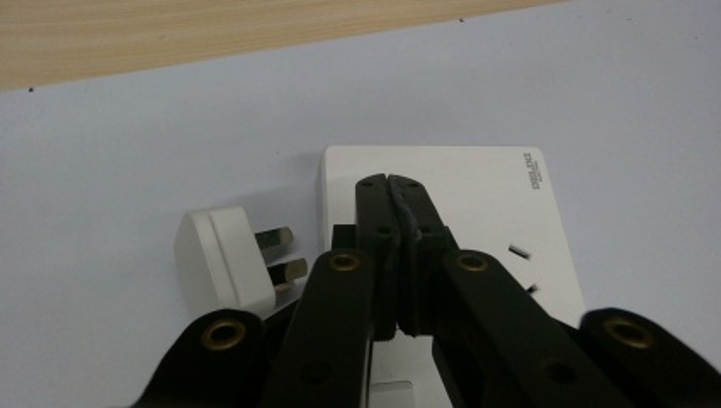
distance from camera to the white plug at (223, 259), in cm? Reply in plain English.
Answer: Looks like 10.1 cm.
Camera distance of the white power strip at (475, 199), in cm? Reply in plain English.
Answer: Close to 13.0 cm.
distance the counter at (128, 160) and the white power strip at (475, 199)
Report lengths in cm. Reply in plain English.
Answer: My estimate is 13.3 cm.
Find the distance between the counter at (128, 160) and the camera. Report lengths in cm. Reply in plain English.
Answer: Roughly 14.3 cm.
